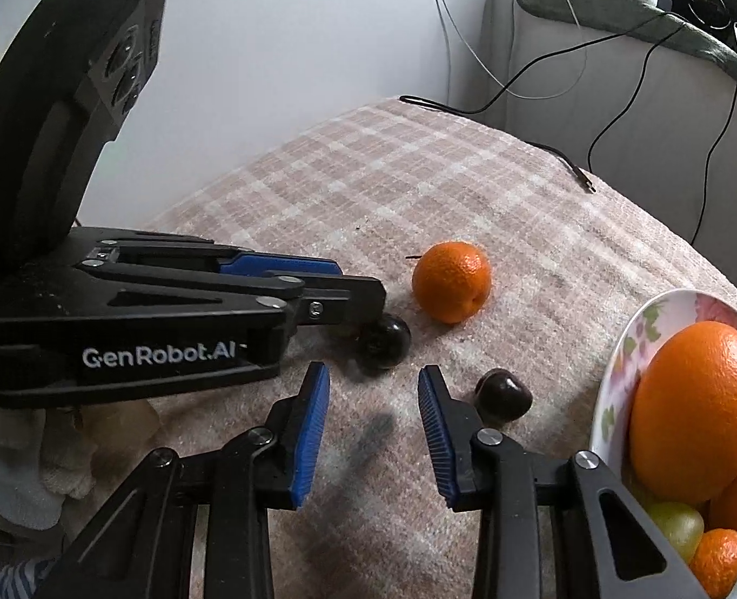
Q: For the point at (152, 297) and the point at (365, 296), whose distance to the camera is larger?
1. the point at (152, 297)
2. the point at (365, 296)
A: 2. the point at (365, 296)
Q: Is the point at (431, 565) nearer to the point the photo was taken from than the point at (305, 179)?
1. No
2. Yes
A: 2. Yes
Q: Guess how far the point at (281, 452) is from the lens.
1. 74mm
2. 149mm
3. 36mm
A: 1. 74mm
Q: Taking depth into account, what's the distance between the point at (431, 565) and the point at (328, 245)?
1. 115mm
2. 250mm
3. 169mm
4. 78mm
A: 3. 169mm
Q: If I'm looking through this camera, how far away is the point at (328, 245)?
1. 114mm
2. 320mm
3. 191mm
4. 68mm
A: 3. 191mm
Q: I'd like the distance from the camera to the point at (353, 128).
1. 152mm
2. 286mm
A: 2. 286mm
